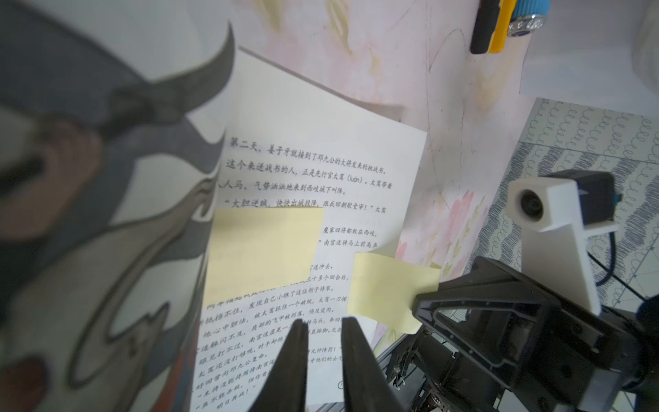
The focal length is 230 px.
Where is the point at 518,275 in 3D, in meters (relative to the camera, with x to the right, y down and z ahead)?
(0.152, 0.055, 0.181)

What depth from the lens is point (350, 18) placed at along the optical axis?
0.402 feet

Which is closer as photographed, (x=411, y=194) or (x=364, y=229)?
(x=364, y=229)

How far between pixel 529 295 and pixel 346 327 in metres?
0.152

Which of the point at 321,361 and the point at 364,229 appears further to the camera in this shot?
the point at 321,361

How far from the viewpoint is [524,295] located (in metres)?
0.160

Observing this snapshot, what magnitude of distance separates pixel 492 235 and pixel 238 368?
658 millimetres

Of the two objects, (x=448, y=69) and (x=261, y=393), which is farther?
(x=448, y=69)

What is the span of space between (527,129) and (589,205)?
53.0 centimetres

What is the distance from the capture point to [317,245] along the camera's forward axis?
0.528ft

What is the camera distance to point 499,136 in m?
0.390

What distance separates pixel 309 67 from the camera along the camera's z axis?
4.56 inches

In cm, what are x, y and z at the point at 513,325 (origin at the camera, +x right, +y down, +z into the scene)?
(13.6, 8.4, 16.7)

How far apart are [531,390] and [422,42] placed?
246 millimetres

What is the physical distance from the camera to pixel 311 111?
124 millimetres

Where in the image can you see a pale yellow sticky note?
(388, 292)

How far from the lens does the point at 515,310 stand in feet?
0.533

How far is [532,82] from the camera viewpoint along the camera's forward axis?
0.368 meters
